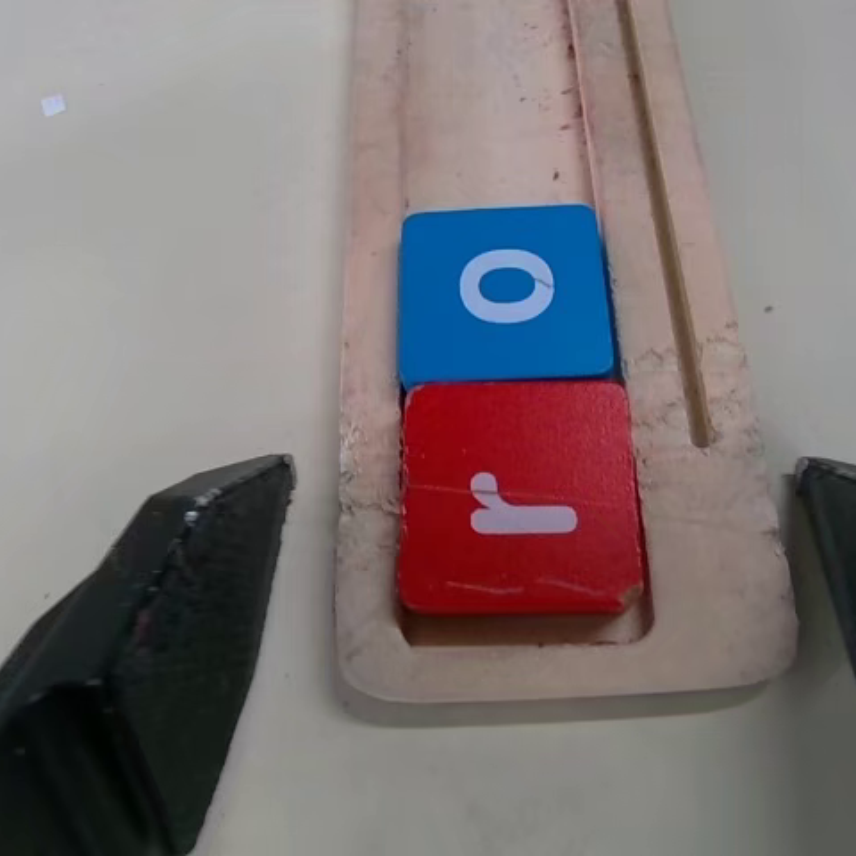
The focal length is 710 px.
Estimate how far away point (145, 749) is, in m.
0.062
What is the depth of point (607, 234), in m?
0.111
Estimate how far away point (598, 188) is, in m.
0.115
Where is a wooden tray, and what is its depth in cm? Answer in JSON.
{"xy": [494, 102], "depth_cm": 12.5}
